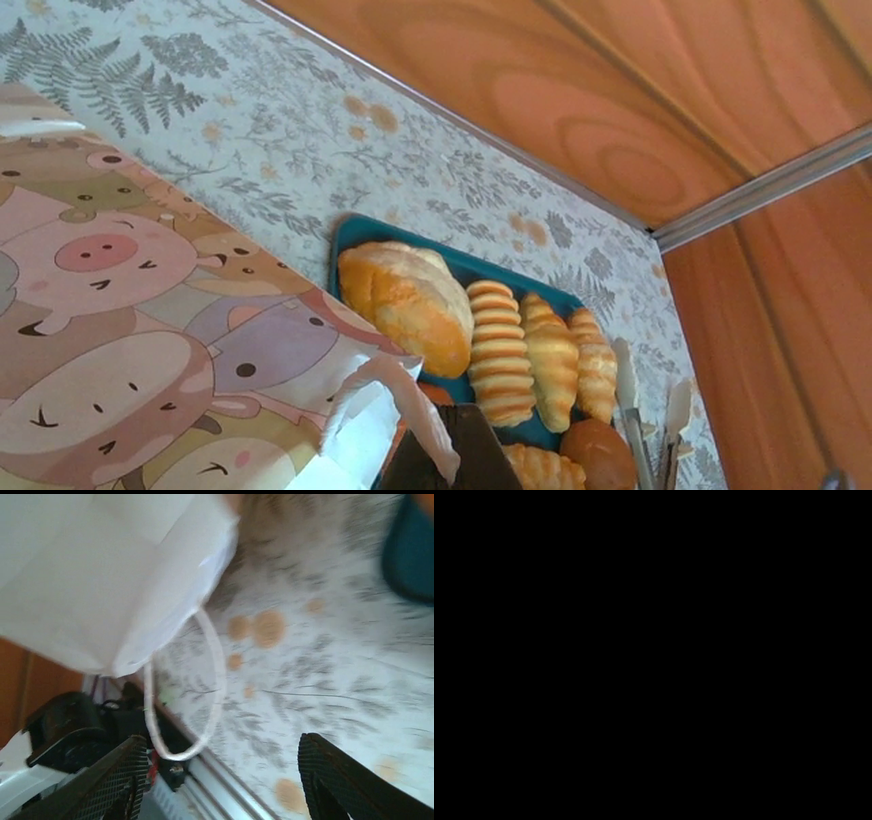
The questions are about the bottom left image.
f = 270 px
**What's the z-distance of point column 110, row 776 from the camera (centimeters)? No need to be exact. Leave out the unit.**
7

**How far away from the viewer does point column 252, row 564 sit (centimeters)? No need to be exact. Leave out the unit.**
29

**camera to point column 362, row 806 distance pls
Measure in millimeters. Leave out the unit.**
63

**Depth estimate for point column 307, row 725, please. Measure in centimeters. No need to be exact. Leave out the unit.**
23

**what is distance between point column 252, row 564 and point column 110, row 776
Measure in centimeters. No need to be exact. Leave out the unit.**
26

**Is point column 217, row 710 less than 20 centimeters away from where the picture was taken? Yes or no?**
no

